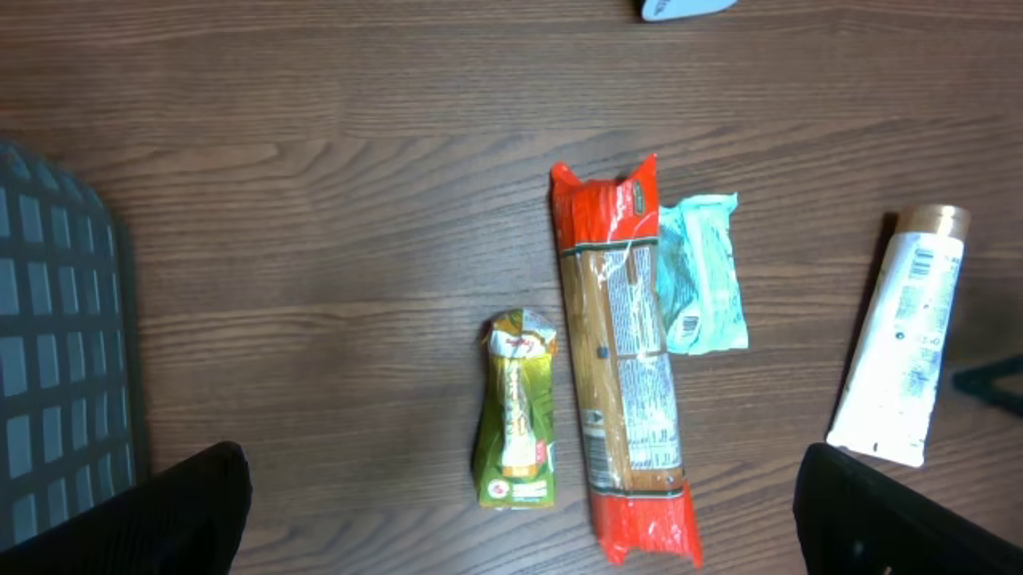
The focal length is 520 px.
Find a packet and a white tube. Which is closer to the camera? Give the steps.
Packet: pixel (605, 210), depth ≈ 37.2 cm
White tube: pixel (883, 417), depth ≈ 42.4 cm
Compare the depths: 37.2 < 42.4
Closer to the camera: packet
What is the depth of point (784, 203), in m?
0.445
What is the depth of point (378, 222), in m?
0.397
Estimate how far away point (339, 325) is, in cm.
39.0
